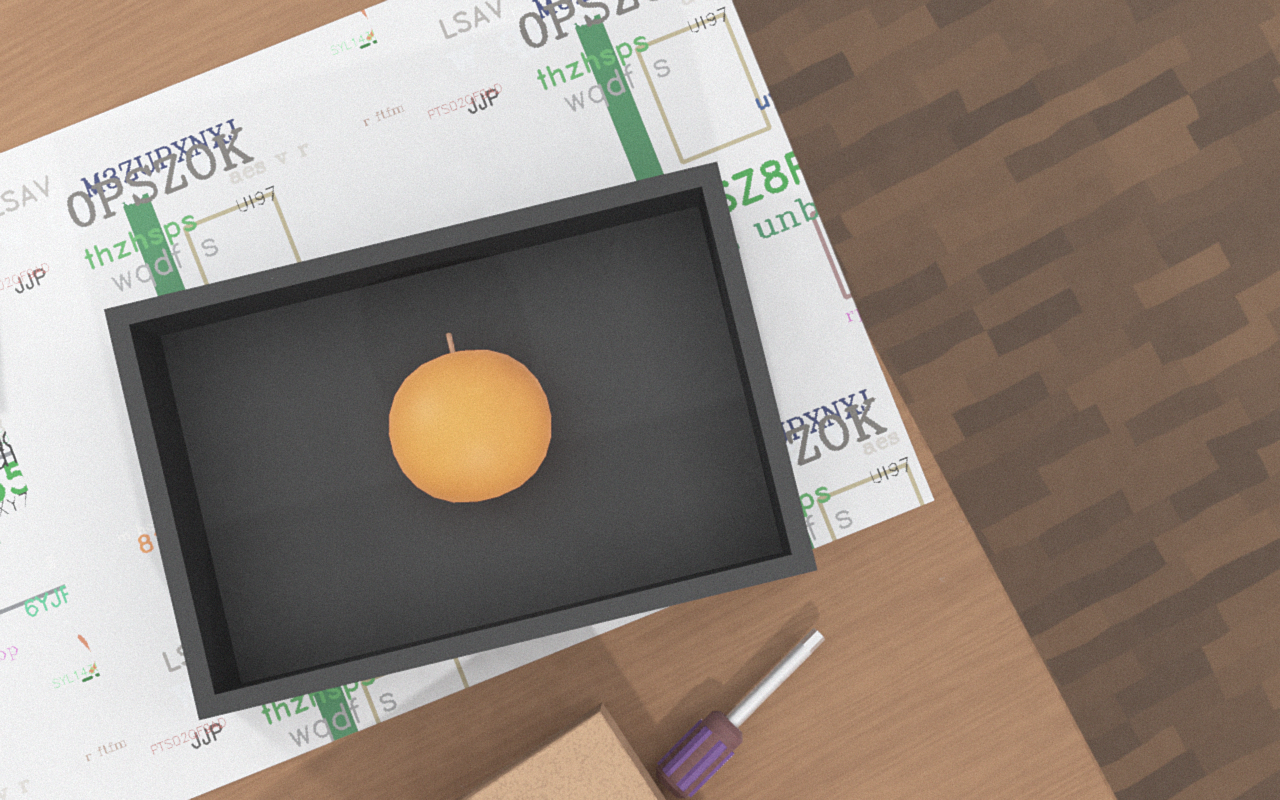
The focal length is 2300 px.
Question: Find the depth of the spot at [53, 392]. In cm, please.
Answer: 117 cm

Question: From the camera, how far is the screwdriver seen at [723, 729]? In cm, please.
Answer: 114 cm

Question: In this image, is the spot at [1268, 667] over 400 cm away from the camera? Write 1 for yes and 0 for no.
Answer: 0

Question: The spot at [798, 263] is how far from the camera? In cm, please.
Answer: 117 cm

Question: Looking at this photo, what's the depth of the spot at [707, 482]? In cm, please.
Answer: 116 cm

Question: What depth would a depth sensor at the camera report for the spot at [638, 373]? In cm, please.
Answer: 116 cm

